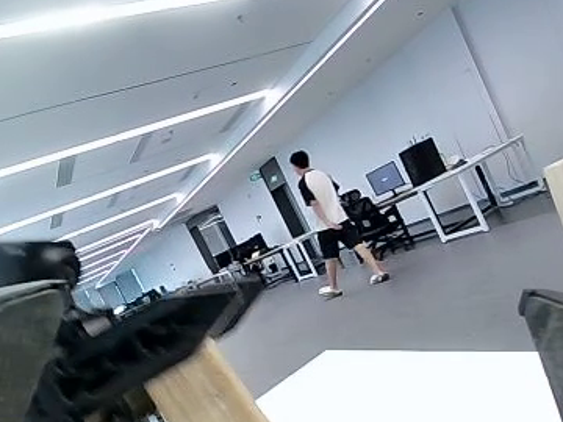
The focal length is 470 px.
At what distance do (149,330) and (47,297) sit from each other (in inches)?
4.96

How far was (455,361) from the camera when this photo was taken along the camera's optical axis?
61.9 centimetres

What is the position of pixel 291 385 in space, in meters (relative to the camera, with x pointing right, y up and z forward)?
(0.018, -0.316, 0.828)

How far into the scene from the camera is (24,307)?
0.08 meters

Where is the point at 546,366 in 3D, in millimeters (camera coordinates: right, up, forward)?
(49, -29, 84)

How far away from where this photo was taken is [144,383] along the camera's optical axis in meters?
0.20

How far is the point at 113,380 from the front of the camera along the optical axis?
0.20 metres

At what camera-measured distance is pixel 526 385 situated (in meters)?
0.48

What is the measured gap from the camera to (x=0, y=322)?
7.5cm

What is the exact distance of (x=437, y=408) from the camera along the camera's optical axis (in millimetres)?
516

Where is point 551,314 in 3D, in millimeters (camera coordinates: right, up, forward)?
(48, -19, 82)

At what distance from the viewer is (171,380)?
0.20 metres

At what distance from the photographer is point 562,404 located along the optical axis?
0.08m
